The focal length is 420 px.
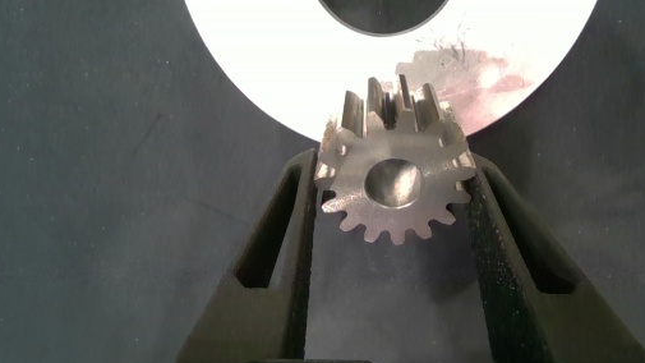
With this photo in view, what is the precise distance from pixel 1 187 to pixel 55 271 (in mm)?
52

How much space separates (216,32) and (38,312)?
8.05 inches

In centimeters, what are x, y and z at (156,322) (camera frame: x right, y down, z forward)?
(-9.2, 7.8, 23.7)

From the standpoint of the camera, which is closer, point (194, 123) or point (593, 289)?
point (593, 289)

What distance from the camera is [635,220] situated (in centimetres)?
16.6

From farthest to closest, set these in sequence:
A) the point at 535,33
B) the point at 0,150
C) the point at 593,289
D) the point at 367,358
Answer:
the point at 367,358
the point at 0,150
the point at 535,33
the point at 593,289

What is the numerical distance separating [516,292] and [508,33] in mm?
93

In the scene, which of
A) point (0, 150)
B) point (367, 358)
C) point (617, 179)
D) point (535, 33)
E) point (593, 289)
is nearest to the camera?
point (593, 289)

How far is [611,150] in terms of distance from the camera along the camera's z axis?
6.01 inches

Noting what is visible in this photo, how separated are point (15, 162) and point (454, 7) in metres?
0.199

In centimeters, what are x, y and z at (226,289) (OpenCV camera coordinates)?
(-1.7, 2.0, 7.7)

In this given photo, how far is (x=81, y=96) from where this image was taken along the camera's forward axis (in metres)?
0.175

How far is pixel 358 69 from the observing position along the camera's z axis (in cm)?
14.4

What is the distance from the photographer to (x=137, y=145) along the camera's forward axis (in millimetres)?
182

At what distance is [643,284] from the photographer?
181 mm

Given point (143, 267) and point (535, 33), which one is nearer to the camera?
point (535, 33)

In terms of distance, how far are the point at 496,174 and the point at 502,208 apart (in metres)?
0.011

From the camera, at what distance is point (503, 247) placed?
3.33 inches

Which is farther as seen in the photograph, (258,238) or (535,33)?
(535,33)

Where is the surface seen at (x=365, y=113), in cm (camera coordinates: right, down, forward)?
(1.2, -1.9, 11.5)

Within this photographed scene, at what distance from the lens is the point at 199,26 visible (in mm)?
146

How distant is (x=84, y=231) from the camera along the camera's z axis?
21.1cm

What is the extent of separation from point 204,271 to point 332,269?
65mm
